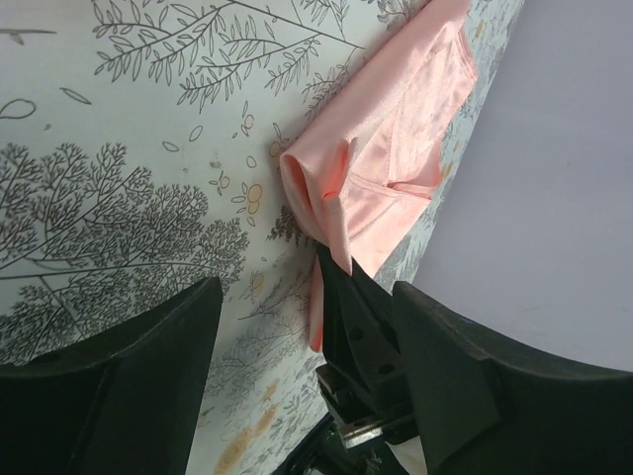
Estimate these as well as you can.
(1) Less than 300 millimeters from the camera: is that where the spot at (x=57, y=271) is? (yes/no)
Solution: Yes
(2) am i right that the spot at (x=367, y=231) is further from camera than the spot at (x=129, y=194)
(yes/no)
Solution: Yes
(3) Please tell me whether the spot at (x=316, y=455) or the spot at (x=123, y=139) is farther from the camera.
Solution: The spot at (x=316, y=455)
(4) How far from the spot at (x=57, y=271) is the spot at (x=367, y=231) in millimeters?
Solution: 243 millimeters
